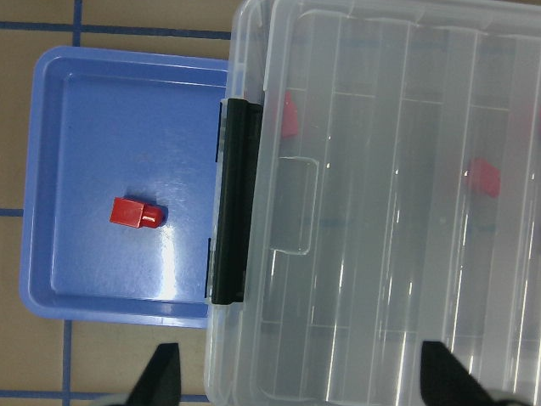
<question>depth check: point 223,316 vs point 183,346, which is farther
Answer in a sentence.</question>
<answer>That would be point 183,346.</answer>
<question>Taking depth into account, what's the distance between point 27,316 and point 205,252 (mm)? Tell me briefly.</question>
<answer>243 mm or so.</answer>
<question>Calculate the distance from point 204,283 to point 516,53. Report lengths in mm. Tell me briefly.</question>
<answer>Straight line: 416 mm.</answer>
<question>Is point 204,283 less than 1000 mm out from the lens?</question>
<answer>Yep.</answer>
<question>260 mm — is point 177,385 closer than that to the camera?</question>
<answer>Yep.</answer>
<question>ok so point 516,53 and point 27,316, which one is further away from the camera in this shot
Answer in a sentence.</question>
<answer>Point 27,316 is further.</answer>
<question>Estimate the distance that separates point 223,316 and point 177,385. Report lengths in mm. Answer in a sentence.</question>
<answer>The distance is about 202 mm.</answer>
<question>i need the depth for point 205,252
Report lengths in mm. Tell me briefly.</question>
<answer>511 mm or so.</answer>
